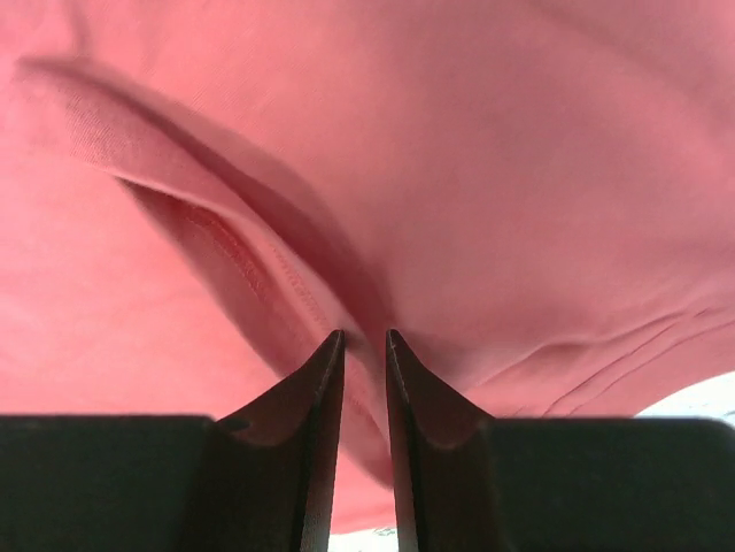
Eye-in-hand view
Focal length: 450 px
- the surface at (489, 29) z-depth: 109 millimetres
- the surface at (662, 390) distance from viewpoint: 157 millimetres
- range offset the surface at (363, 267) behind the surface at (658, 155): 30 millimetres
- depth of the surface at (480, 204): 131 millimetres
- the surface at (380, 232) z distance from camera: 142 millimetres
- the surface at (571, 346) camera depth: 152 millimetres
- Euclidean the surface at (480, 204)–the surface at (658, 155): 47 millimetres
